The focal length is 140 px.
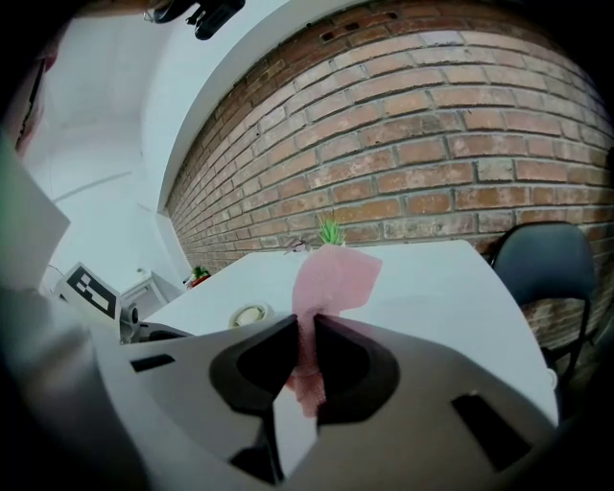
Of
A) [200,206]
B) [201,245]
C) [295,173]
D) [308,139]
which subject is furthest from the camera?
[201,245]

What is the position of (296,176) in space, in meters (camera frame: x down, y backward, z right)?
(-0.199, -0.418, -0.029)

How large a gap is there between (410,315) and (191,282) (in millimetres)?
1639

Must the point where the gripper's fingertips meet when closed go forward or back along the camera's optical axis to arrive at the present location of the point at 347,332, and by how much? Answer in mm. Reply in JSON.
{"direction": "back", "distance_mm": 31}

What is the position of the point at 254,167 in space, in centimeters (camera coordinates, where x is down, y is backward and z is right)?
(-27.8, -48.4, -19.1)

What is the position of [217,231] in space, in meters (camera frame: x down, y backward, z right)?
(-0.067, -0.820, -0.556)

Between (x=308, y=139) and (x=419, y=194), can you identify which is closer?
(x=419, y=194)

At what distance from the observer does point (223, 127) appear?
0.484 m

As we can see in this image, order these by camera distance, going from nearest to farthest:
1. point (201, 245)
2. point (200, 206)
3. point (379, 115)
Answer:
point (379, 115)
point (200, 206)
point (201, 245)

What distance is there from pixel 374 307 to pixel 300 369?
140 mm

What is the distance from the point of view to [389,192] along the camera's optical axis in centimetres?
30.9

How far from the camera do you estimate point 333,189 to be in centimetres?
37.9

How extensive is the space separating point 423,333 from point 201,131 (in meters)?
1.084

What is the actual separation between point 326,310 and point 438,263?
26.6 centimetres

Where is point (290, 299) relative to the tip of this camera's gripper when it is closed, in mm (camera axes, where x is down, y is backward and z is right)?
(59, -162, -24)

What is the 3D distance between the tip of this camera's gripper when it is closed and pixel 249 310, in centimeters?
10.0

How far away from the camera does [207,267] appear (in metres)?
1.205

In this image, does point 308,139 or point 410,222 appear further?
point 308,139

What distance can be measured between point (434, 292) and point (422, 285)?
0.081 ft

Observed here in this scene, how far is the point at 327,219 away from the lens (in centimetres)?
42.1

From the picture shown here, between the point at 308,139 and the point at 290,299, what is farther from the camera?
the point at 308,139

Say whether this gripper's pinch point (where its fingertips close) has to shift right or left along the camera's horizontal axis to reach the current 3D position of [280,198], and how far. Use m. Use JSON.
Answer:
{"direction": "left", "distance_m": 0.081}

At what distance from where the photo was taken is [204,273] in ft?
4.084

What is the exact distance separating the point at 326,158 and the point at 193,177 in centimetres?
92.7

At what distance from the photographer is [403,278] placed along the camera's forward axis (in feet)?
0.731

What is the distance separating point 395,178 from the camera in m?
0.290

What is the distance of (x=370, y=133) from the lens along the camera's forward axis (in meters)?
0.276
